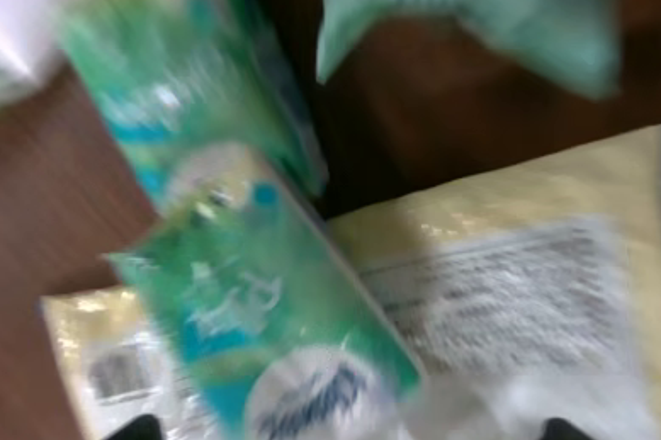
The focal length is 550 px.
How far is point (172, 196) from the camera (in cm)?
15.9
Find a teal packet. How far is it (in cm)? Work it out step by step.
Position in the image: (167, 33)
Endpoints: (114, 136), (277, 44)
Apparent size = sqrt((277 - 114)**2 + (136 - 44)**2) = 187 px
Actual size ~ 5.2 cm
Depth = focal length * actual size / apparent size = 550 * 5.2 / 187 = 15.3 cm
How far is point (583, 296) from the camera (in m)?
0.14
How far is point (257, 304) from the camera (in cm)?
14.0
